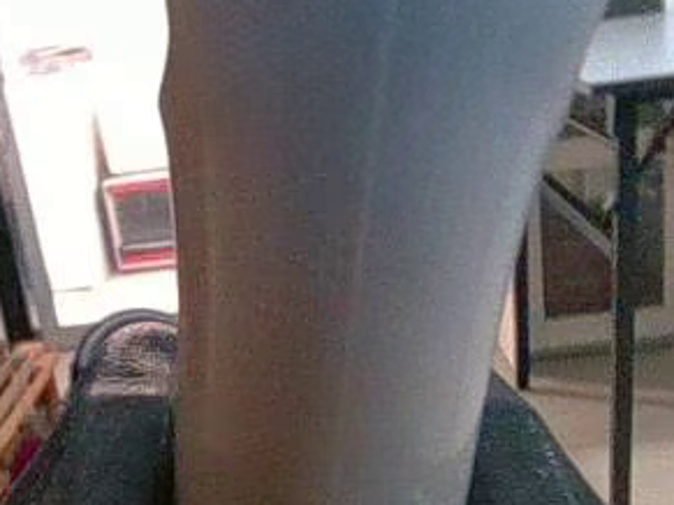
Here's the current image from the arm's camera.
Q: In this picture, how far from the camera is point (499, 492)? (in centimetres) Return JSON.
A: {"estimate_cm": 6.4}
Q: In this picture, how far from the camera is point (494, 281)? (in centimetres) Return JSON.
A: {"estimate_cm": 5.9}
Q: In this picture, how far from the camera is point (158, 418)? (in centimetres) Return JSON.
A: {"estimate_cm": 6.8}
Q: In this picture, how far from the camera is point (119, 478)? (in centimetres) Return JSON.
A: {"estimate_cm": 6.2}
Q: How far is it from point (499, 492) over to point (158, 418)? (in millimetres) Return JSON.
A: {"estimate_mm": 24}
